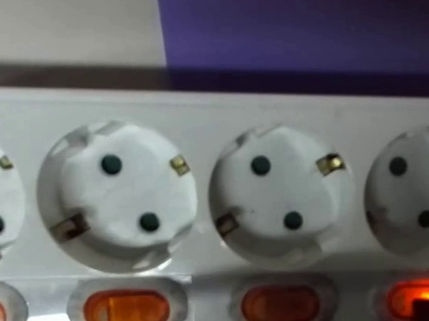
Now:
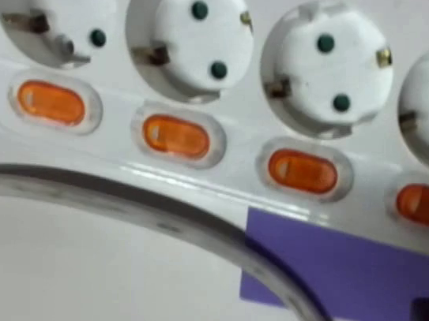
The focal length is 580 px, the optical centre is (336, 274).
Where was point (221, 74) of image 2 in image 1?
[153, 226]
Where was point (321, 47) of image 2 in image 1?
[257, 172]
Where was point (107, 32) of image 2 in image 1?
[4, 215]
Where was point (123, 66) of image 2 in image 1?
[43, 249]
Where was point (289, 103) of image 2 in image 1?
[241, 238]
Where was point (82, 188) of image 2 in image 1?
out of view
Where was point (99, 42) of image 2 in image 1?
out of view
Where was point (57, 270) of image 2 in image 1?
out of view
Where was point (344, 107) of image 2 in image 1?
[298, 225]
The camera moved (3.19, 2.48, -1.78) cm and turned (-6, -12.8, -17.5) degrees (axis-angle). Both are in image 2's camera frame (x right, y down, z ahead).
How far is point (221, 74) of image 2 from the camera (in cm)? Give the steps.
In image 1: (153, 226)
Lens distortion: small
Corrected for the turn = (153, 226) rotated by (6, 12.8, 17.5) degrees = (316, 135)
Parallax in x = 316 - 221 = 95 px
Pixels from centre = 316 - 336 = -20 px
Depth = (focal length × move right - pixels from centre × move ahead) / parallax = (580 × 3.19 - (-20) × (-1.78)) / 95 = (1850.2 - 35.6) / 95 = 1814.6 / 95 = 19.1 cm
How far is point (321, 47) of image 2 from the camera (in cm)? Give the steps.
In image 1: (257, 172)
Lens distortion: small
Corrected for the turn = (257, 172) rotated by (6, 12.8, 17.5) degrees = (430, 109)
Parallax in x = 430 - 321 = 109 px
Pixels from centre = 430 - 336 = 94 px
Depth = (focal length × move right - pixels from centre × move ahead) / parallax = (580 × 3.19 - 94 × (-1.78)) / 109 = (1850.2 - (-167.32)) / 109 = 2017.52 / 109 = 18.5 cm
